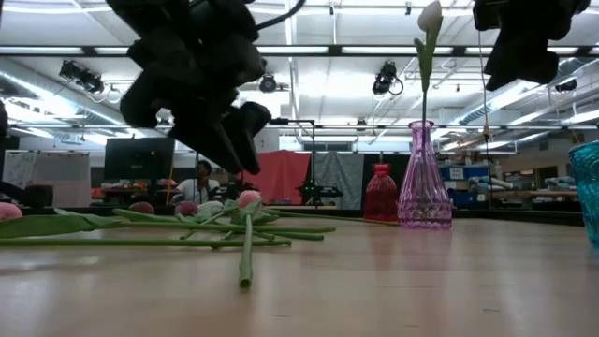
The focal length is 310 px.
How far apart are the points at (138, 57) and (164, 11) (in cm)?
6.4
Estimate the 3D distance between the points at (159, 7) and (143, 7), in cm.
1.7
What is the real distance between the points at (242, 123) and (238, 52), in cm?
8.0
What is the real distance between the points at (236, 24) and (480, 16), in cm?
33.1
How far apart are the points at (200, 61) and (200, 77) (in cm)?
2.2
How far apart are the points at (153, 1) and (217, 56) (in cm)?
11.3
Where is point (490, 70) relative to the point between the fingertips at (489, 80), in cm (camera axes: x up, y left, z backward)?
0.6, 0.8, 1.6
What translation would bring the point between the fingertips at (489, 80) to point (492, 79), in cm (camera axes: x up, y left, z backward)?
0.5, -1.3, -1.4
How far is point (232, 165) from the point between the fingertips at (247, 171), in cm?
2.3
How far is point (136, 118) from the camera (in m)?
0.281
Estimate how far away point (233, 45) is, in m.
0.306
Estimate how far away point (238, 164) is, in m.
0.305
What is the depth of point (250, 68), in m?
0.327
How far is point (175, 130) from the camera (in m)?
0.302
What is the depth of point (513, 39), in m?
0.350
